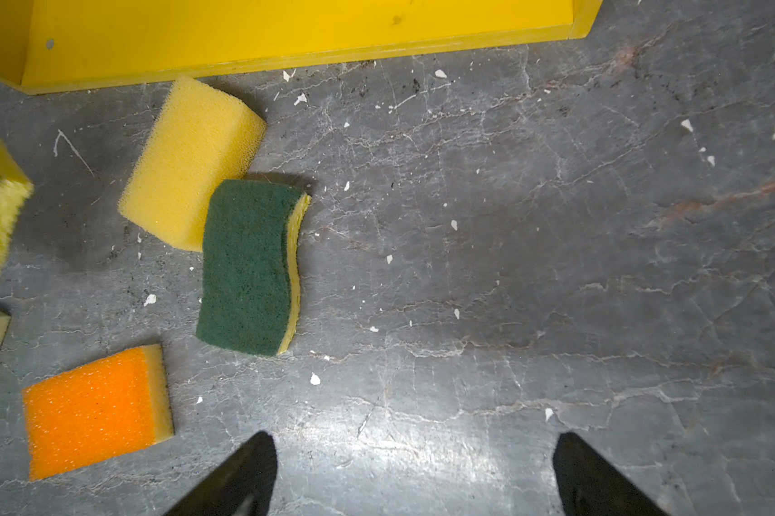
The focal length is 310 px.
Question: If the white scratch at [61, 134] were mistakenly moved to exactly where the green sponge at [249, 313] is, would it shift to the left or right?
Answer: Right.

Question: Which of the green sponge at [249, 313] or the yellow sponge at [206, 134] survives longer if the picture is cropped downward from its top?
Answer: The green sponge.

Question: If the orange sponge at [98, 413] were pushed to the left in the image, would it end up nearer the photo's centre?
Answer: No.

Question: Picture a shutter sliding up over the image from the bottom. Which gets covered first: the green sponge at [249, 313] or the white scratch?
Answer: The green sponge.

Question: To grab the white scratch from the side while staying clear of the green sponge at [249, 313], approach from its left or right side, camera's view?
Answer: Left.

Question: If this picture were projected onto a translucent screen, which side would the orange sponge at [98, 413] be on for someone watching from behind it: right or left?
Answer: Right.

